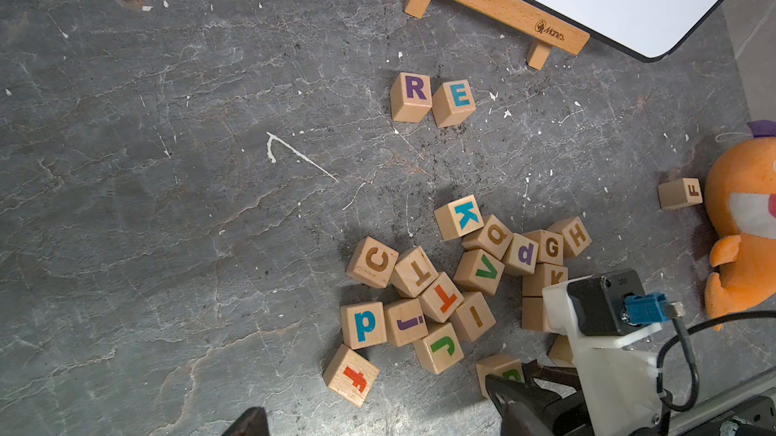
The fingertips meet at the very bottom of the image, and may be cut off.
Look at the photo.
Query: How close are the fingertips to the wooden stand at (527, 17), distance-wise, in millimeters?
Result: 366 mm away.
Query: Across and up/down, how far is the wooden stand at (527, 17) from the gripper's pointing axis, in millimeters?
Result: Move 140 mm to the right and 133 mm up.
